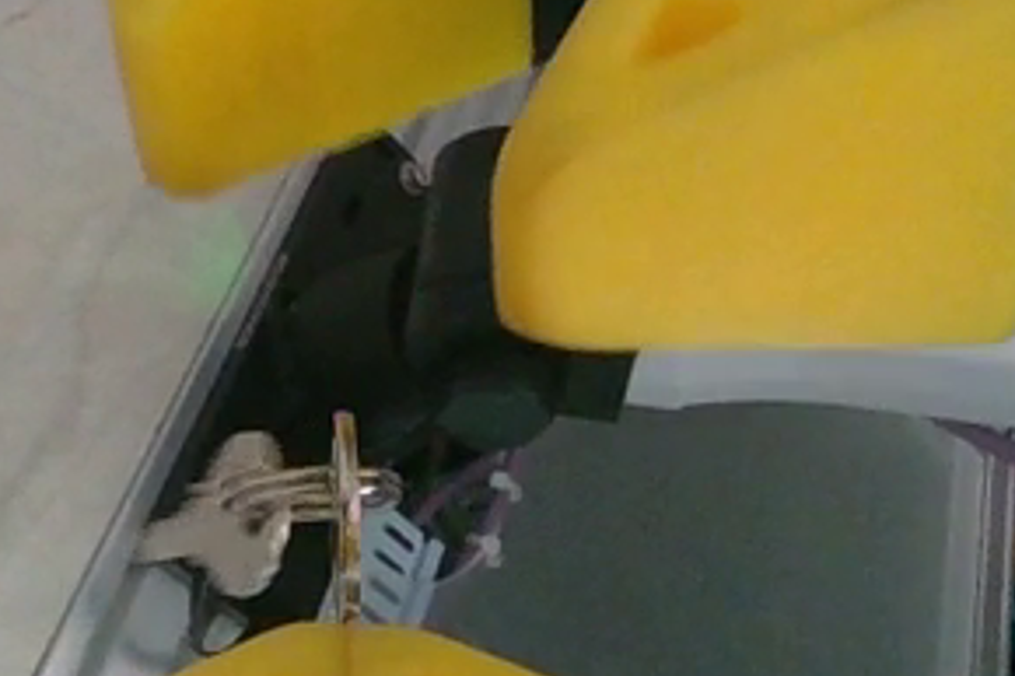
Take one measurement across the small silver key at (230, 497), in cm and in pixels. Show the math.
Physical size ≈ 4.6 cm
Edges: (204, 568), (254, 433)
Size in the image = √((254 − 204)² + (568 − 433)²) = 144 px
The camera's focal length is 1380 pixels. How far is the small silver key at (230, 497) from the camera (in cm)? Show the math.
Depth = focal length × physical size ÷ size in the image = 1380 × 4.6 ÷ 144 = 44.1 cm
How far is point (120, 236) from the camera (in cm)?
46.3
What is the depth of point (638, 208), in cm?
7.6
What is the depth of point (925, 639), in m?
0.774
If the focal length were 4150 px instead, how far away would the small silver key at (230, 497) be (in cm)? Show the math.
Depth = focal length × physical size ÷ size in the image = 4150 × 4.6 ÷ 144 = 132.6 cm
